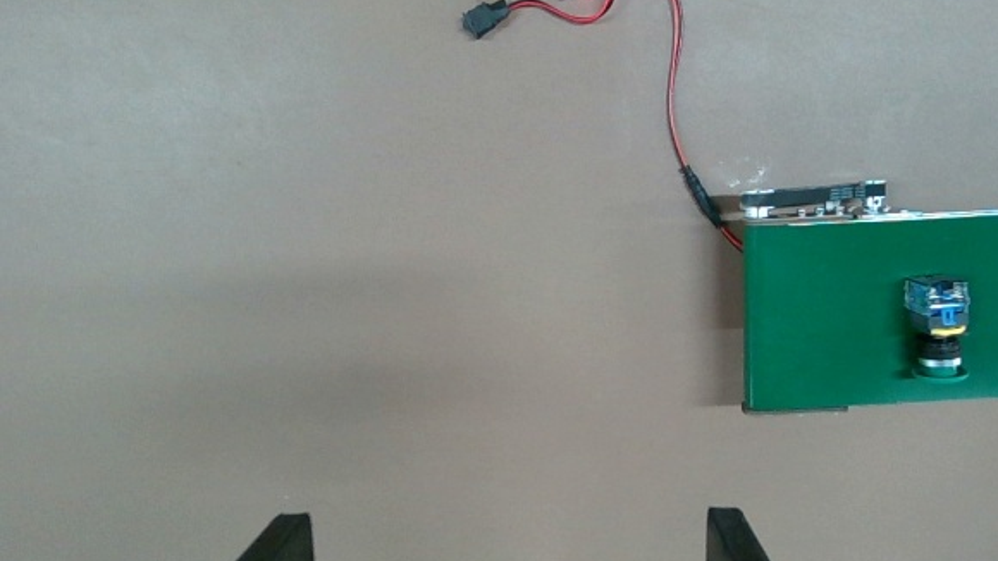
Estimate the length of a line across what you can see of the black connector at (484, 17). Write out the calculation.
Physical span ~ 3.7 cm
Edges: (467, 28), (506, 4)
Span in the image = sqrt((506 - 467)**2 + (28 - 4)**2) = 46 px
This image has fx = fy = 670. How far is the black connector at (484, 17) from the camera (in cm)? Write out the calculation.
Distance from the camera = focal length * physical span / span in the image = 670 * 3.7 / 46 = 53.9 cm
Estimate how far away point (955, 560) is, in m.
0.630
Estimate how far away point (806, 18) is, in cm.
54.1
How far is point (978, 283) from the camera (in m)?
0.510
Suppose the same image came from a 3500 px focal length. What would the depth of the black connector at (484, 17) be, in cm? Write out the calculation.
Distance from the camera = focal length * physical span / span in the image = 3500 * 3.7 / 46 = 281.5 cm
